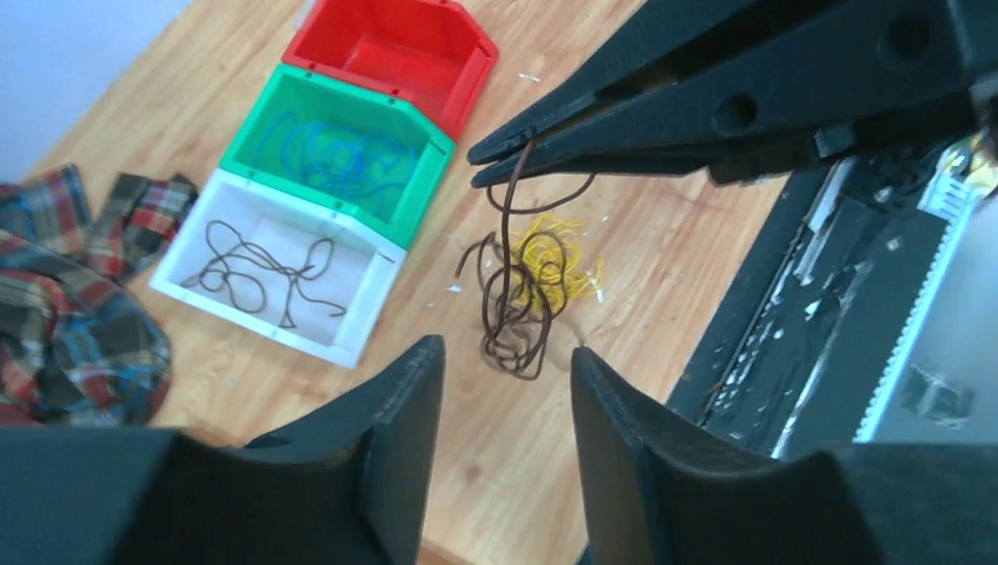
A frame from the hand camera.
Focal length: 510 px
What's the white bin at pixel (371, 300)'s width?
=> 4.7 inches, roughly.
What is the length of the green bin at pixel (418, 194) at its widest or tallest, whichever is longer?
=> Around 7.3 inches, longest side.
How far does the plaid cloth lie from the point of view of this shot?
=> I'd estimate 18.8 inches.
How far is the plaid cloth at pixel (71, 294) from the red bin at pixel (465, 82)?
=> Approximately 17.0 inches.
Between the table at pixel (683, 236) and the white bin at pixel (371, 300), what's the distance?
=> 12.2 inches or so.
Distance of the red bin at pixel (465, 82) from the lens?
=> Close to 20.2 inches.
